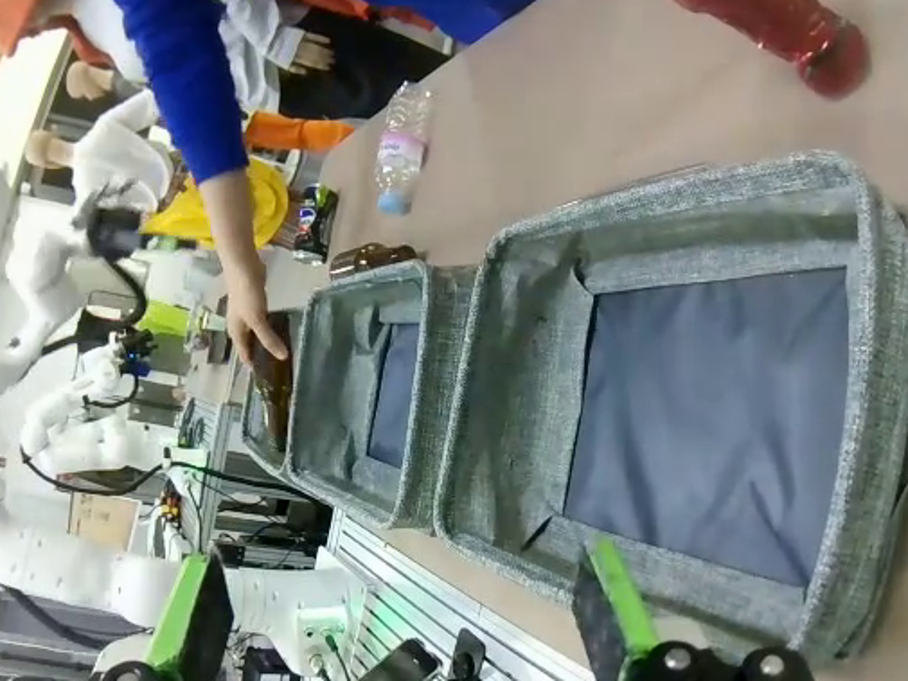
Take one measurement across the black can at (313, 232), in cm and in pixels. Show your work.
Real size: about 13.4 cm
Edge pixels: (308, 263), (322, 186)
Apparent size = sqrt((322 - 308)^2 + (263 - 186)^2) = 78 px
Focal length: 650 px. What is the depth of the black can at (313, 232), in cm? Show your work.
Distance = focal length * real size / apparent size = 650 * 13.4 / 78 = 111.7 cm
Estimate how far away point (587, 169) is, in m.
0.482
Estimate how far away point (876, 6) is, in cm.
24.2
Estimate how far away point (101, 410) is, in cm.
251.4
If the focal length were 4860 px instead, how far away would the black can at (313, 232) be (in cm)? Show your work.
Distance = focal length * real size / apparent size = 4860 * 13.4 / 78 = 834.9 cm
